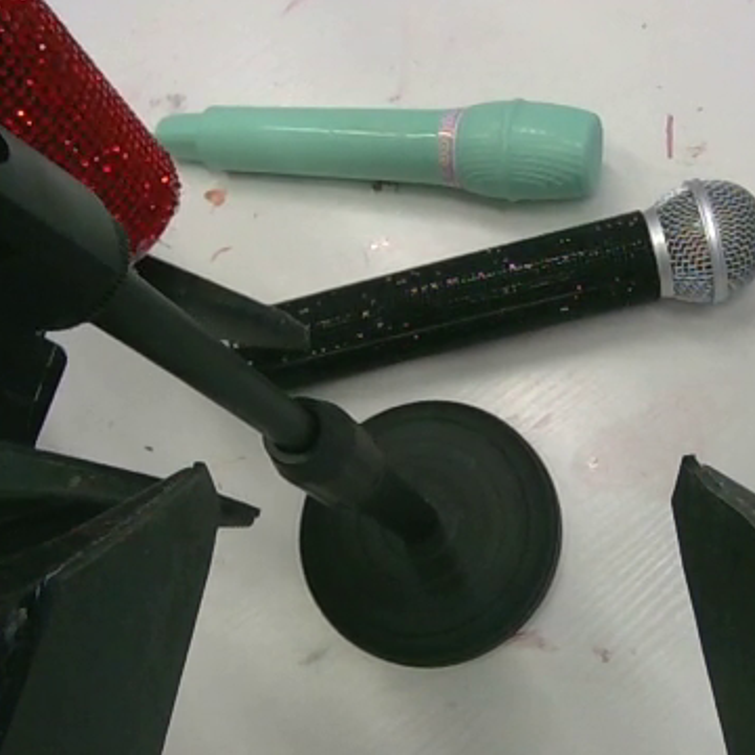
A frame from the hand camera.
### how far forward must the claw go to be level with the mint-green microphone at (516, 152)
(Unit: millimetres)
226 mm ahead.

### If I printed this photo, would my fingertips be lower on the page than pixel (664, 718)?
No.

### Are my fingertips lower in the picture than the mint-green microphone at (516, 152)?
Yes.

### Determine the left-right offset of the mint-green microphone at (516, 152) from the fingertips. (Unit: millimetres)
Just about 25 mm to the right.

